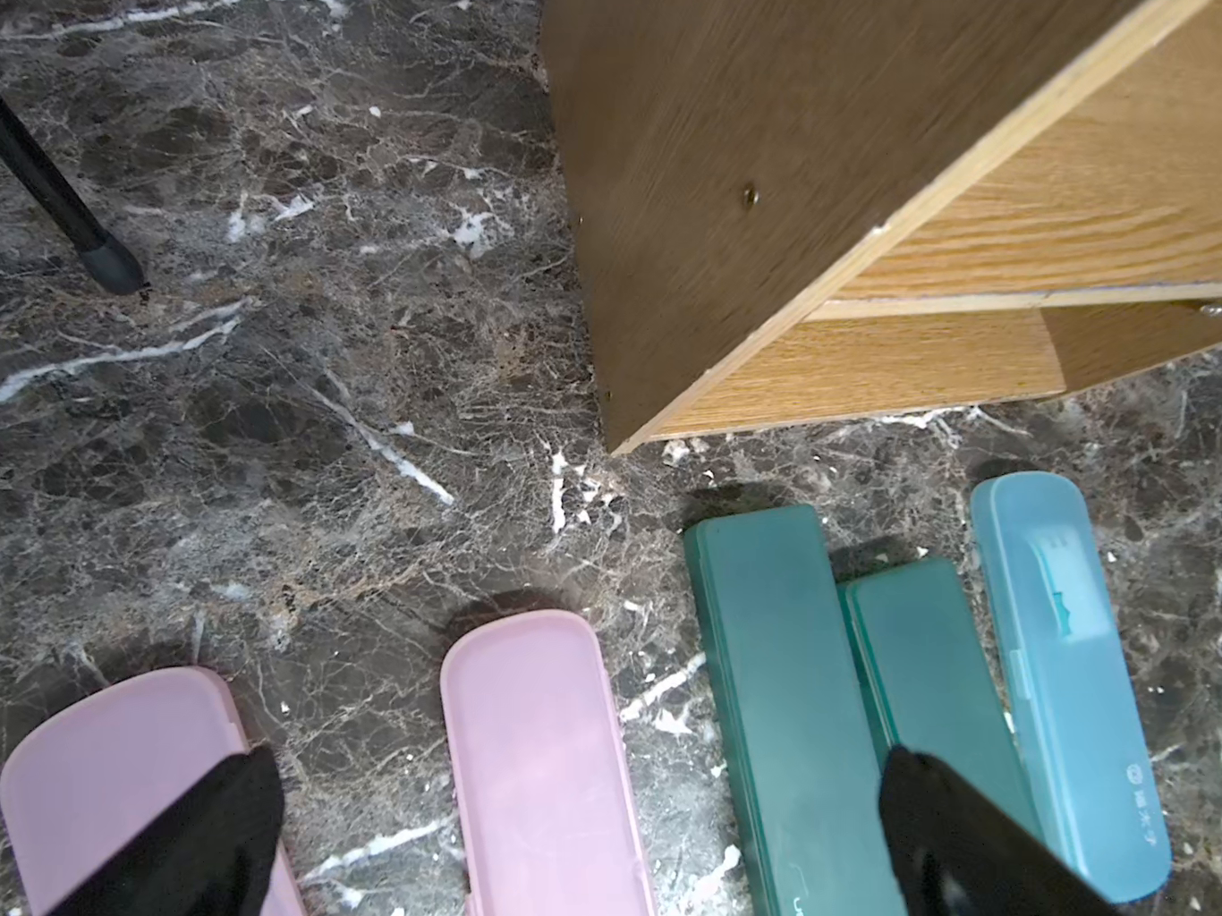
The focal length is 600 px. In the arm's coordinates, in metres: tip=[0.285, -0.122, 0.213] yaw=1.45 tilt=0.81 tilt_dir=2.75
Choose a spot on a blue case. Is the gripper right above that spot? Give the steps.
Blue case: at (1063, 656)
Where the gripper would land: (481, 693)
Offset right in the picture ≈ 0.326 m
Offset up in the picture ≈ 0.010 m
Picture right, in the arm's axes = (cos(yaw), sin(yaw)) = (cos(1.45), sin(1.45)) = (0.121, 0.993)
Picture up, in the arm's axes = (-sin(yaw), cos(yaw)) = (-0.993, 0.121)
Move = offset right × picture right + offset up × picture up = 0.326 × (0.121, 0.993) + 0.010 × (-0.993, 0.121) = (0.030, 0.325) m
Goal = tip + move = (0.285, -0.122) + (0.030, 0.325) = (0.315, 0.203) m
Length of the move = √(0.030² + 0.325²) = 0.326 m
Lined up (within 0.02 m)? 0.326 ≥ 0.02, so no
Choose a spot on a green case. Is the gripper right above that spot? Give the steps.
Green case: at (800, 750)
Where the gripper would land: (481, 693)
Offset right in the picture ≈ 0.149 m
Offset up in the picture ≈ -0.026 m
Picture right, in the arm's axes = (cos(yaw), sin(yaw)) = (cos(1.45), sin(1.45)) = (0.121, 0.993)
Picture up, in the arm's axes = (-sin(yaw), cos(yaw)) = (-0.993, 0.121)
Move = offset right × picture right + offset up × picture up = 0.149 × (0.121, 0.993) + (-0.026) × (-0.993, 0.121) = (0.044, 0.145) m
Goal = tip + move = (0.285, -0.122) + (0.044, 0.145) = (0.329, 0.023) m
Length of the move = √(0.044² + 0.145²) = 0.152 m
Lined up (within 0.02 m)? 0.152 ≥ 0.02, so no
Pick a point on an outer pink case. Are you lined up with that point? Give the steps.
Outer pink case: at (562, 894)
Where the gripper would land: (481, 693)
Offset right in the picture ≈ 0.038 m
Offset up in the picture ≈ -0.075 m
Picture right, in the arm's axes = (cos(yaw), sin(yaw)) = (cos(1.45), sin(1.45)) = (0.121, 0.993)
Picture up, in the arm's axes = (-sin(yaw), cos(yaw)) = (-0.993, 0.121)
Move = offset right × picture right + offset up × picture up = 0.038 × (0.121, 0.993) + (-0.075) × (-0.993, 0.121) = (0.079, 0.029) m
Goal = tip + move = (0.285, -0.122) + (0.079, 0.029) = (0.364, -0.093) m
Length of the move = √(0.079² + 0.029²) = 0.084 m
Lined up (within 0.02 m)? 0.084 ≥ 0.02, so no
